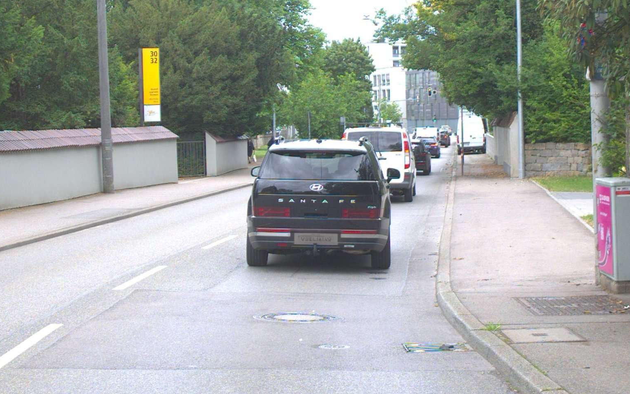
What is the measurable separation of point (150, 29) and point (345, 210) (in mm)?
45704

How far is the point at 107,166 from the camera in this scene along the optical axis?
135ft

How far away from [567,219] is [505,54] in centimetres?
2196

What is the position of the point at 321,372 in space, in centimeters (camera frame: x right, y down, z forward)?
(5, 126, 1025)

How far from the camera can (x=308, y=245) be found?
1747cm

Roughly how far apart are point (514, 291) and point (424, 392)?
6.09m

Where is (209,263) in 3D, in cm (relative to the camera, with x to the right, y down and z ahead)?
(-144, 91, 1917)

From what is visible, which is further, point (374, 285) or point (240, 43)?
point (240, 43)

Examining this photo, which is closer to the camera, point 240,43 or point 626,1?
point 626,1

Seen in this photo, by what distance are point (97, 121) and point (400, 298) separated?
28309 millimetres

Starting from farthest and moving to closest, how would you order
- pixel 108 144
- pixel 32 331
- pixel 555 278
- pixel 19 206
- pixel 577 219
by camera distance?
pixel 108 144 → pixel 19 206 → pixel 577 219 → pixel 555 278 → pixel 32 331

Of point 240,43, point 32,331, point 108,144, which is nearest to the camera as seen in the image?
point 32,331

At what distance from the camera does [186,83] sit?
59.3 meters

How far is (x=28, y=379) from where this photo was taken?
9895mm

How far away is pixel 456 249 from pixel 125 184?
21.2m

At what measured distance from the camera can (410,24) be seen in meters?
53.0

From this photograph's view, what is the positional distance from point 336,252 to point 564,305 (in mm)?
4300

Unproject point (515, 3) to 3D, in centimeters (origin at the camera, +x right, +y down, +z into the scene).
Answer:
(659, -632, 4636)

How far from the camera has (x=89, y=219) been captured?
30067 millimetres

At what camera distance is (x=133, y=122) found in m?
49.4

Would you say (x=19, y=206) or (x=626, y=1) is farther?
(x=19, y=206)

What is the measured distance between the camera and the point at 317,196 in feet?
56.7

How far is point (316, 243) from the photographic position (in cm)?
1737
